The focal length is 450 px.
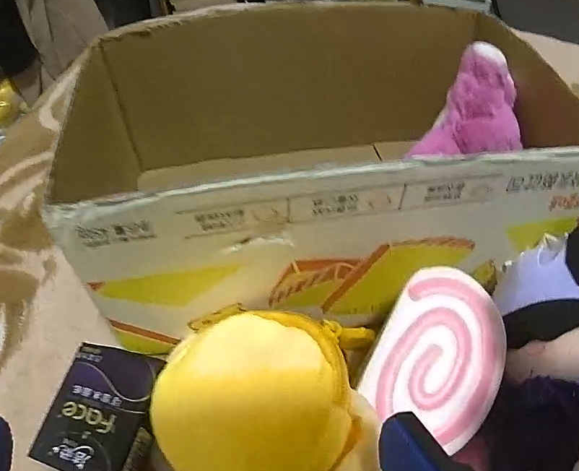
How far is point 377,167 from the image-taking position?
0.460 ft

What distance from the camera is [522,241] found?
0.634 feet

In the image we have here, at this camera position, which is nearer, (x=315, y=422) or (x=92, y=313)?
(x=315, y=422)

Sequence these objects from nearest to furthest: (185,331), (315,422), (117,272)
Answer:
(315,422)
(117,272)
(185,331)

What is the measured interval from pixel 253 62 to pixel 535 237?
0.18 m

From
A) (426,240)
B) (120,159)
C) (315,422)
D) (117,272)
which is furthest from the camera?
(120,159)

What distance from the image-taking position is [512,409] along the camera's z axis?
0.511 ft

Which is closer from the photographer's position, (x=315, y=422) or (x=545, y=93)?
(x=315, y=422)

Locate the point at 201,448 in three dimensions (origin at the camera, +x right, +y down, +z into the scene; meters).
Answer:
(-0.028, 0.073, 0.138)

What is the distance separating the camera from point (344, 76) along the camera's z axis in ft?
0.89

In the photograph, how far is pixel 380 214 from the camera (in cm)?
15.8

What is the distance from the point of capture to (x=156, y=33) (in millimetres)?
225

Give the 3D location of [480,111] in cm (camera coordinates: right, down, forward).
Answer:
(10.0, -6.5, 21.0)

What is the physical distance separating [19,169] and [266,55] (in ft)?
0.80

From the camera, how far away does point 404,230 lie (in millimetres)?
169

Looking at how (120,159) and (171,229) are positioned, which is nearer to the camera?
(171,229)

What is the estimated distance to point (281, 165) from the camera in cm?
30.3

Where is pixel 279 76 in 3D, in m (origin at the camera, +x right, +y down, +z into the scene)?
(-0.003, -0.098, 0.264)

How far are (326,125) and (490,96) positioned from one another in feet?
0.40

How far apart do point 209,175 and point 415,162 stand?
18.1cm

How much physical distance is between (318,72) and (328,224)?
0.15 meters

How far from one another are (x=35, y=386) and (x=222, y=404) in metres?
0.12

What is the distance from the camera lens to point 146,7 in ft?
3.55
